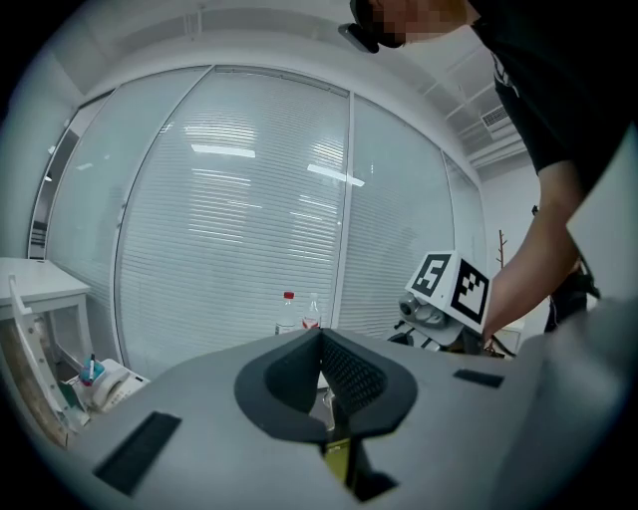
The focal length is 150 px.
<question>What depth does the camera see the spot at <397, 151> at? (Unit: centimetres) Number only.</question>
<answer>91.3</answer>
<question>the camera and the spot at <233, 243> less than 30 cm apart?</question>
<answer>no</answer>
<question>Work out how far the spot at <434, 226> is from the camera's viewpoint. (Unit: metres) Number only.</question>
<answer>0.979</answer>
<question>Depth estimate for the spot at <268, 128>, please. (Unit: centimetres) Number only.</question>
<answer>64.6</answer>
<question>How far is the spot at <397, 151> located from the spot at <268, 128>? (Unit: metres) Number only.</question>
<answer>0.897</answer>
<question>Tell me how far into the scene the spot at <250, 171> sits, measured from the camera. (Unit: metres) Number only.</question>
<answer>0.617</answer>
